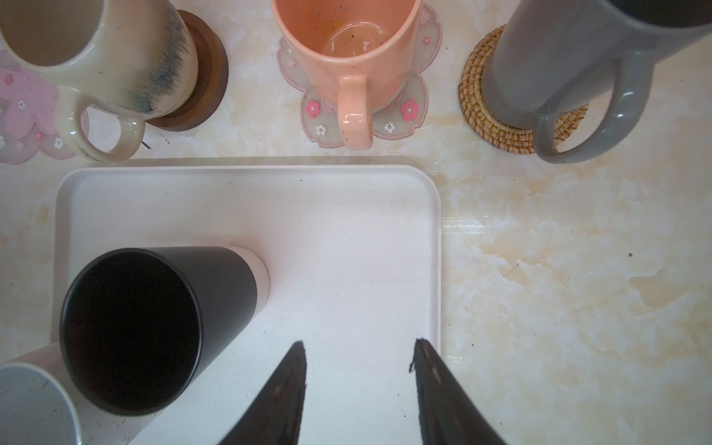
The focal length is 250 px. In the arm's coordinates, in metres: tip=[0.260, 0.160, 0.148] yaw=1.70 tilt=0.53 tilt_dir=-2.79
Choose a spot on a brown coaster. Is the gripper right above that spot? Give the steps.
Brown coaster: at (208, 76)
Spot straight below the gripper: (374, 279)
Offset right in the image: about -0.157 m
Offset up in the image: about 0.179 m
Image right, in the arm's axes = (cos(yaw), sin(yaw)) = (cos(1.70), sin(1.70)) = (-0.129, 0.992)
Image up, in the arm's axes = (-sin(yaw), cos(yaw)) = (-0.992, -0.129)
Move = offset right * image right + offset up * image up = -0.157 * (-0.129, 0.992) + 0.179 * (-0.992, -0.129) = (-0.157, -0.179) m
Goal = tip + move = (0.260, 0.160) + (-0.157, -0.179) = (0.103, -0.019) m
Distance to move = sqrt((-0.157)^2 + (-0.179)^2) = 0.238 m
Lined up (within 0.02 m)? 0.238 >= 0.02, so no
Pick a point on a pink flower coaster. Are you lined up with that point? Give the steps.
Pink flower coaster: at (408, 112)
Spot straight below the gripper: (374, 279)
Offset right in the image: about 0.032 m
Offset up in the image: about 0.143 m
Image right, in the arm's axes = (cos(yaw), sin(yaw)) = (cos(1.70), sin(1.70)) = (-0.129, 0.992)
Image up, in the arm's axes = (-sin(yaw), cos(yaw)) = (-0.992, -0.129)
Move = offset right * image right + offset up * image up = 0.032 * (-0.129, 0.992) + 0.143 * (-0.992, -0.129) = (-0.146, 0.013) m
Goal = tip + move = (0.260, 0.160) + (-0.146, 0.013) = (0.114, 0.173) m
Distance to move = sqrt((-0.146)^2 + 0.013^2) = 0.147 m
Lined up (within 0.02 m)? 0.147 >= 0.02, so no
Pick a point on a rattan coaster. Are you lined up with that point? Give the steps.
Rattan coaster: at (484, 112)
Spot straight below the gripper: (374, 279)
Offset right in the image: about 0.097 m
Offset up in the image: about 0.139 m
Image right, in the arm's axes = (cos(yaw), sin(yaw)) = (cos(1.70), sin(1.70)) = (-0.129, 0.992)
Image up, in the arm's axes = (-sin(yaw), cos(yaw)) = (-0.992, -0.129)
Move = offset right * image right + offset up * image up = 0.097 * (-0.129, 0.992) + 0.139 * (-0.992, -0.129) = (-0.150, 0.078) m
Goal = tip + move = (0.260, 0.160) + (-0.150, 0.078) = (0.110, 0.238) m
Distance to move = sqrt((-0.150)^2 + 0.078^2) = 0.169 m
Lined up (within 0.02 m)? 0.169 >= 0.02, so no
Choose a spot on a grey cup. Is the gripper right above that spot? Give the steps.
Grey cup: at (570, 58)
Spot straight below the gripper: (374, 279)
Offset right in the image: about 0.107 m
Offset up in the image: about 0.128 m
Image right, in the arm's axes = (cos(yaw), sin(yaw)) = (cos(1.70), sin(1.70)) = (-0.129, 0.992)
Image up, in the arm's axes = (-sin(yaw), cos(yaw)) = (-0.992, -0.129)
Move = offset right * image right + offset up * image up = 0.107 * (-0.129, 0.992) + 0.128 * (-0.992, -0.129) = (-0.141, 0.090) m
Goal = tip + move = (0.260, 0.160) + (-0.141, 0.090) = (0.119, 0.250) m
Distance to move = sqrt((-0.141)^2 + 0.090^2) = 0.167 m
Lined up (within 0.02 m)? 0.167 >= 0.02, so no
